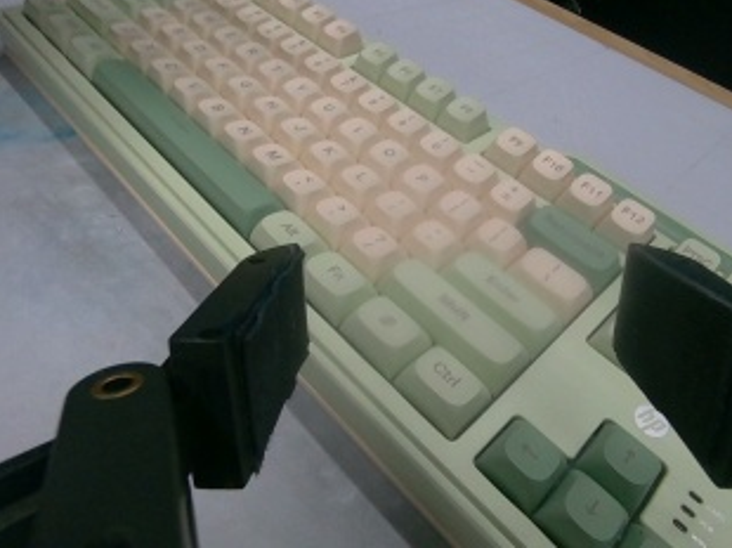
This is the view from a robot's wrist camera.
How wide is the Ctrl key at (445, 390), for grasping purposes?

0.021 metres

